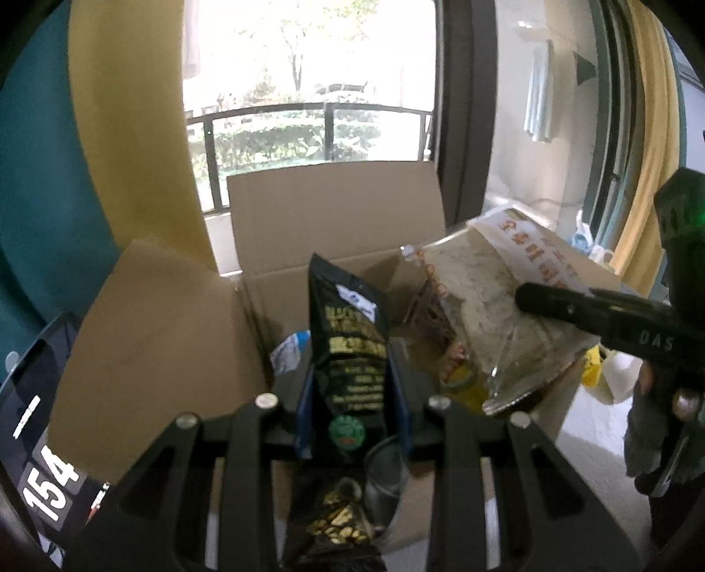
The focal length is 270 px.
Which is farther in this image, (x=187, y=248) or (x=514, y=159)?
(x=514, y=159)

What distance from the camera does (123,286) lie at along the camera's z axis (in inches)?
5.38

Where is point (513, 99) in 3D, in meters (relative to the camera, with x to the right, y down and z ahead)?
(1.034, -1.171, 1.164)

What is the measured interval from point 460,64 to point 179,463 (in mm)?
427

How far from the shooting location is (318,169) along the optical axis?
0.911 feet

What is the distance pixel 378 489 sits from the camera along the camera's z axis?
0.072 m

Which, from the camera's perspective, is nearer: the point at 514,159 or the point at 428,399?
the point at 428,399

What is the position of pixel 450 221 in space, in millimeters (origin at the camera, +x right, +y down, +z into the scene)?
(145, -91, 366)

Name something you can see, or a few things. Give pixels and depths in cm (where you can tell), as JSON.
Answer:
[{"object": "timer", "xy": [39, 435]}, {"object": "blue-white packet", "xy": [289, 352], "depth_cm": 30.3}, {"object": "open cardboard box", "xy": [334, 211], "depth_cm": 29.0}]

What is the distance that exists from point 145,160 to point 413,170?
293 mm

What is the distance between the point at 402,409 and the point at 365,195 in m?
0.262

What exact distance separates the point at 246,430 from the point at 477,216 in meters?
0.400

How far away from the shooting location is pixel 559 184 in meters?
1.163

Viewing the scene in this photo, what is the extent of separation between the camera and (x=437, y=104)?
0.302 metres

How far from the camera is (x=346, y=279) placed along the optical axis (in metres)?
0.122

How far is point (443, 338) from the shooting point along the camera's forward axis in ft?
1.048

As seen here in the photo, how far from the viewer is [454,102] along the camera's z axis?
0.918 feet

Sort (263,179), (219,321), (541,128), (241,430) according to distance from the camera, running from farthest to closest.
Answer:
(541,128), (263,179), (219,321), (241,430)
